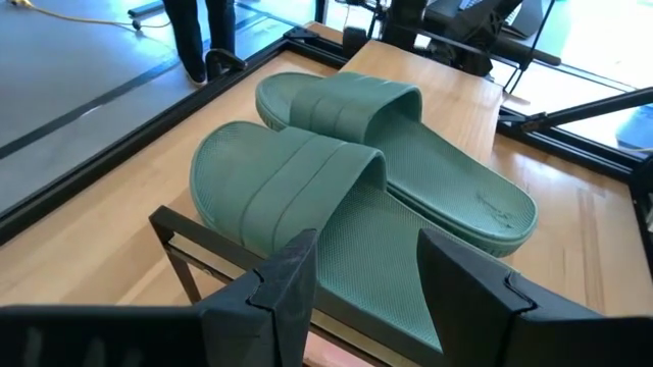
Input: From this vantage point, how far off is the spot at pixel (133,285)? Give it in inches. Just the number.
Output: 13.5
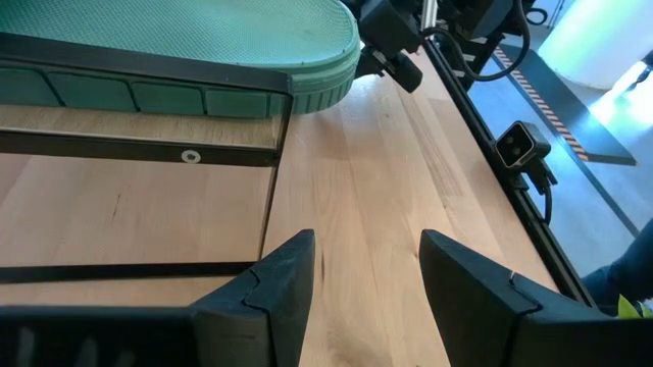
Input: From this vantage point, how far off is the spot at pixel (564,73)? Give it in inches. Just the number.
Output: 102.0
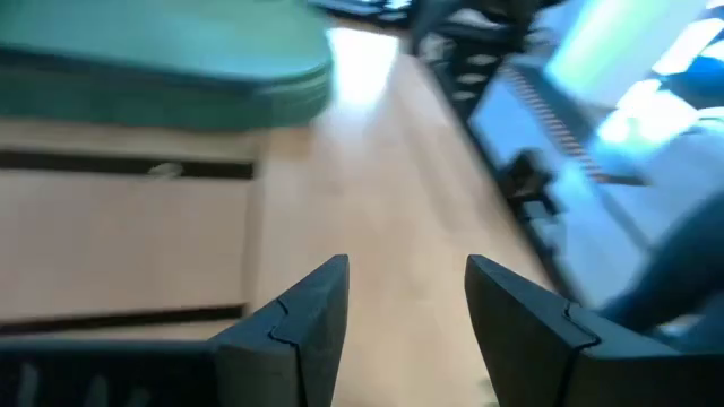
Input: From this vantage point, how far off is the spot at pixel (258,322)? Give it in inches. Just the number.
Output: 2.6
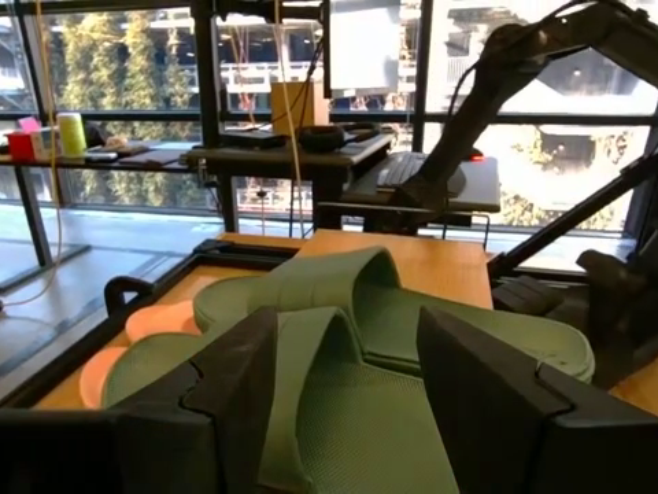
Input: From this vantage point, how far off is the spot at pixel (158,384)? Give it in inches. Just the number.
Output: 2.6
